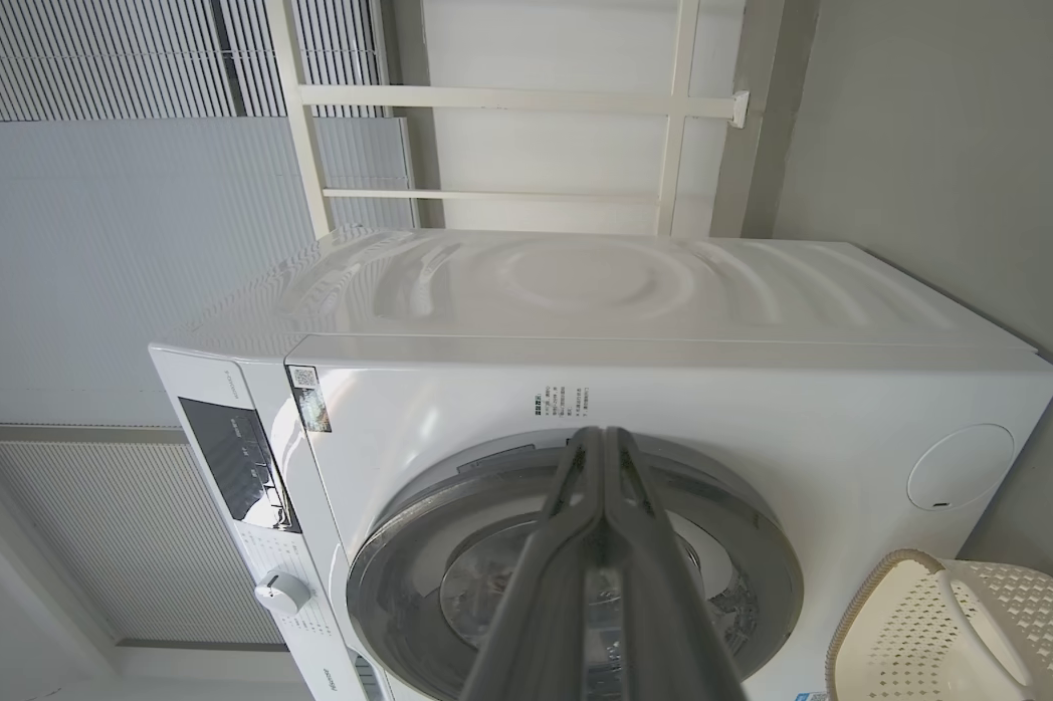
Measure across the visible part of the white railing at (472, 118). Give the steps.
True span ≈ 89.6 cm
Endpoints: (288, 118), (744, 118)
Span in pixels = 744 − 288 = 456 px
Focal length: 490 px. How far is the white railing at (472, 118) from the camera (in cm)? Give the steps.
Depth = focal length × true span ÷ span in pixels = 490 × 89.6 ÷ 456 = 96.3 cm
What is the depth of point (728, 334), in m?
0.43
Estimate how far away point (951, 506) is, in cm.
45.8
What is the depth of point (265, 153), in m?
1.07
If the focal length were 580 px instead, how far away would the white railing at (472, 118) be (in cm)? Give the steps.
Depth = focal length × true span ÷ span in pixels = 580 × 89.6 ÷ 456 = 114.0 cm
